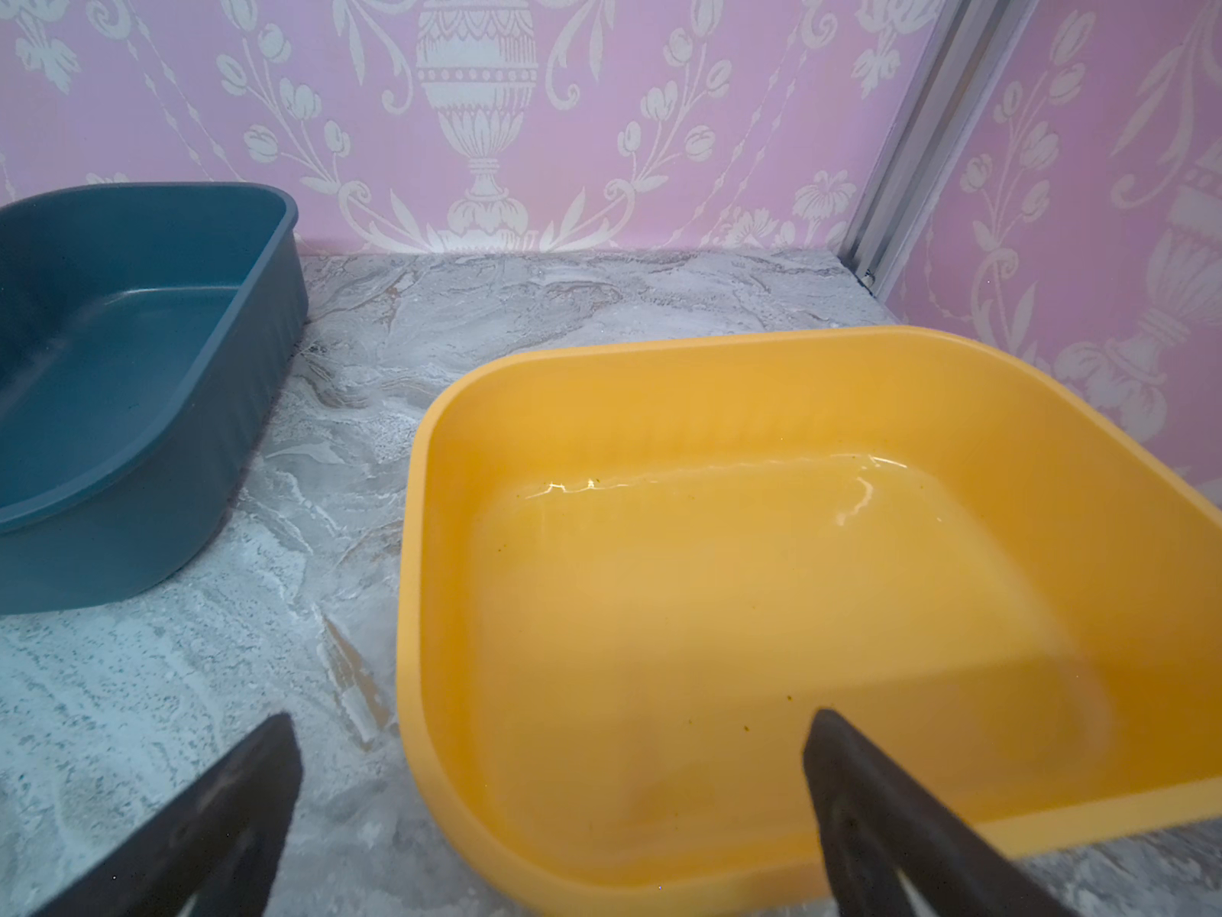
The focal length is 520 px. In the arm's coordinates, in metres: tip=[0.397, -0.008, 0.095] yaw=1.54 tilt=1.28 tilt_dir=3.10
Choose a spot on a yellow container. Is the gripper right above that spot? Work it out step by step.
Yellow container: at (724, 536)
Where the gripper would land: (539, 849)
Offset right in the picture ≈ 0.081 m
Offset up in the picture ≈ 0.105 m
Picture right, in the arm's axes = (cos(yaw), sin(yaw)) = (cos(1.54), sin(1.54)) = (0.031, 1.000)
Picture up, in the arm's axes = (-sin(yaw), cos(yaw)) = (-1.000, 0.031)
Move = offset right × picture right + offset up × picture up = 0.081 × (0.031, 1.000) + 0.105 × (-1.000, 0.031) = (-0.102, 0.084) m
Target = tip + move = (0.397, -0.008) + (-0.102, 0.084) = (0.295, 0.076) m
Distance to move = √((-0.102)² + 0.084²) = 0.132 m
Lined up (within 0.02 m)? 0.132 ≥ 0.02, so no
